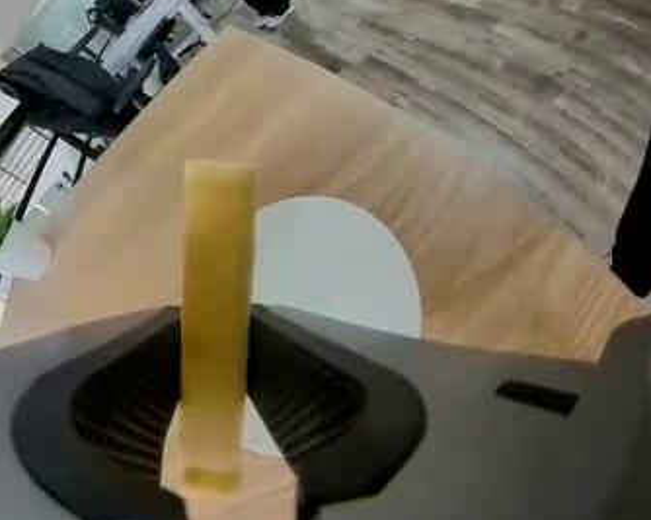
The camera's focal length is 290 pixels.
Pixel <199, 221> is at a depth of 3.1 inches.
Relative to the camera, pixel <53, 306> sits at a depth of 13.6 inches.
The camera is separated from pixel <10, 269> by 13.4 inches.
